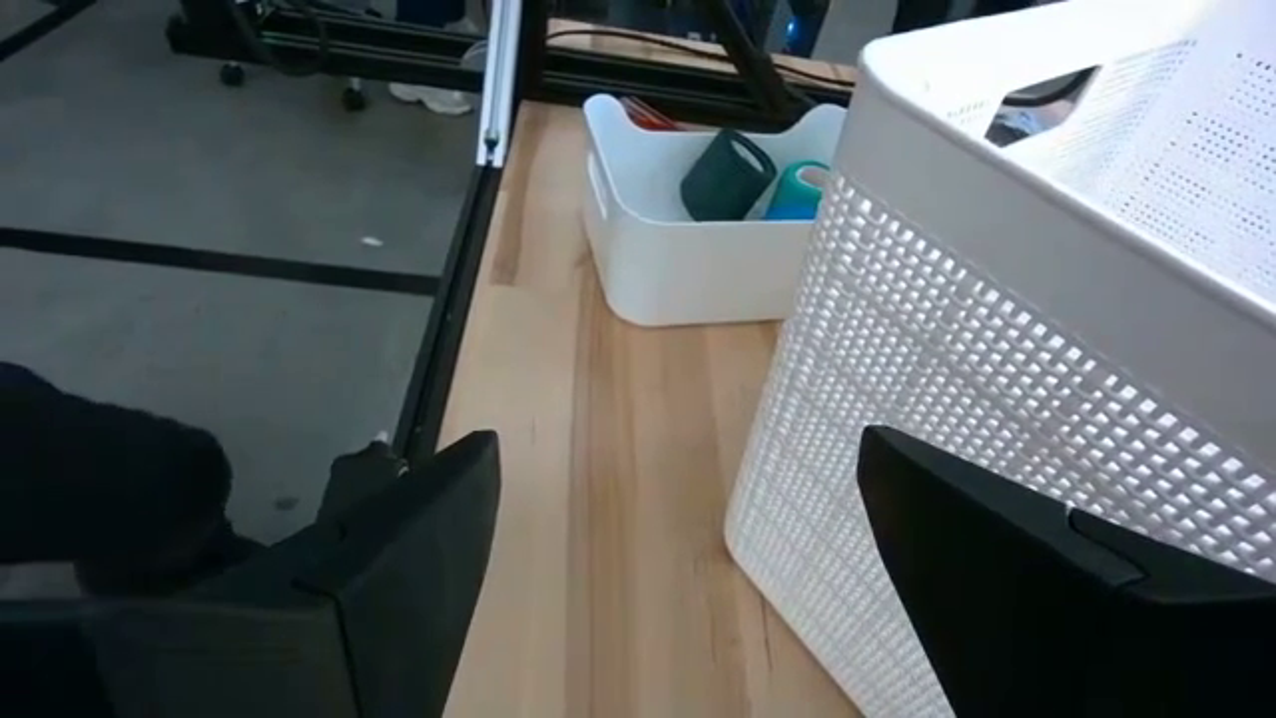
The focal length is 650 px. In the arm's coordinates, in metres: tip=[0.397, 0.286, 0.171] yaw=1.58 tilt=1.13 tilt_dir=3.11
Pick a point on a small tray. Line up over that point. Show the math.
Small tray: pixel (698, 230)
Spot straight below the gripper: below the image
Offset right in the image ≈ 0.033 m
Offset up in the image ≈ 0.218 m
Image right, in the arm's axes = (cos(yaw), sin(yaw)) = (cos(1.58), sin(1.58)) = (-0.009, 1.000)
Image up, in the arm's axes = (-sin(yaw), cos(yaw)) = (-1.000, -0.009)
Move = offset right × image right + offset up × image up = 0.033 × (-0.009, 1.000) + 0.218 × (-1.000, -0.009) = (-0.218, 0.031) m
New position = tip + move = (0.397, 0.286) + (-0.218, 0.031) = (0.179, 0.317) m
Distance to move = √((-0.218)² + 0.031²) = 0.220 m
Lined up before moving (within 0.02 m)? 0.220 ≥ 0.02, so no
